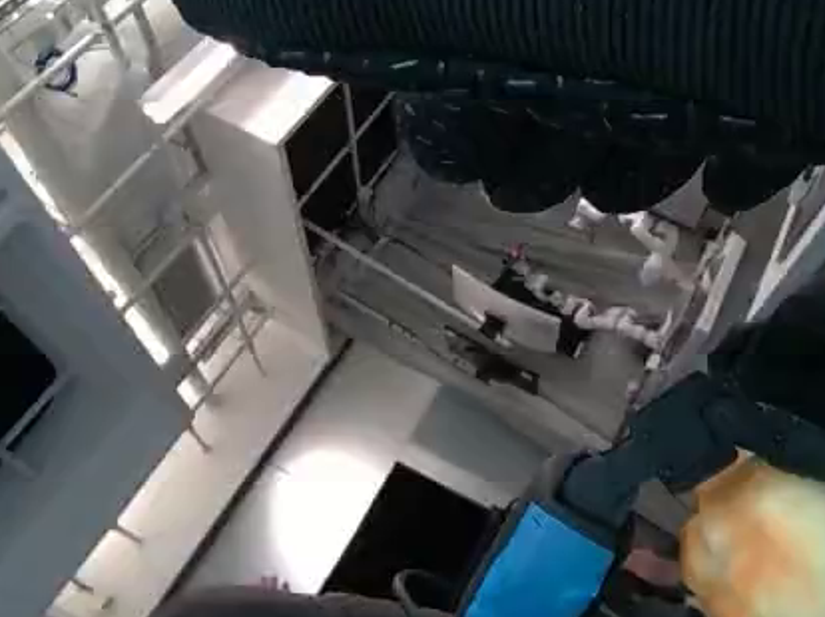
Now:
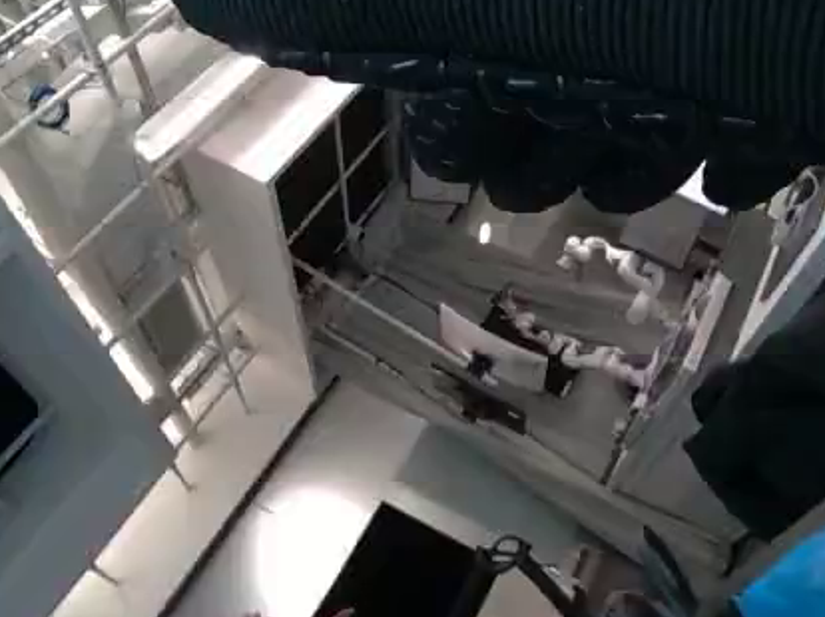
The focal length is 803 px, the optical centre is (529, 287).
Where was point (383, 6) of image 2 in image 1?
on the gripper
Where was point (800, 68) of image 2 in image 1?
on the gripper
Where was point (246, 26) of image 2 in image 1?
on the gripper
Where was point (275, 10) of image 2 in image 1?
on the gripper
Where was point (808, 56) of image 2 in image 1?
on the gripper
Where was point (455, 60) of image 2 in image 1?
on the gripper
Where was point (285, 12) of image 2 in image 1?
on the gripper
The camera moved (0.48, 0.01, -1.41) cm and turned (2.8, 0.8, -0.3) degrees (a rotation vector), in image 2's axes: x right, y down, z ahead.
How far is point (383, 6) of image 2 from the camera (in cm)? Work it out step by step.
Match in image 1: it moves with the camera, so can't triangulate
Estimated depth ≈ 8.3 cm
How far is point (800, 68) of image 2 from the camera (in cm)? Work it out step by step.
Match in image 1: it moves with the camera, so can't triangulate
Estimated depth ≈ 7.0 cm
